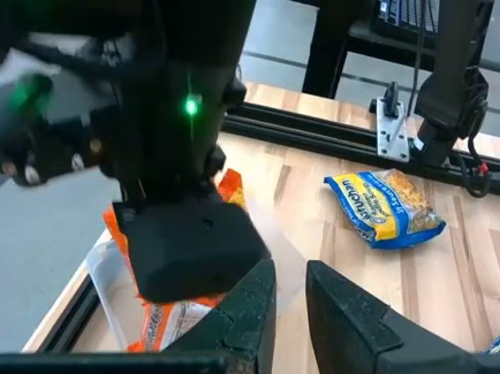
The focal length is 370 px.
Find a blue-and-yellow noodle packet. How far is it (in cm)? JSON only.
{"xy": [396, 222], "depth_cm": 46.2}
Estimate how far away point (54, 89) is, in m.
0.166
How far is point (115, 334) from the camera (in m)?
0.358
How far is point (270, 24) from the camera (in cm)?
311.9
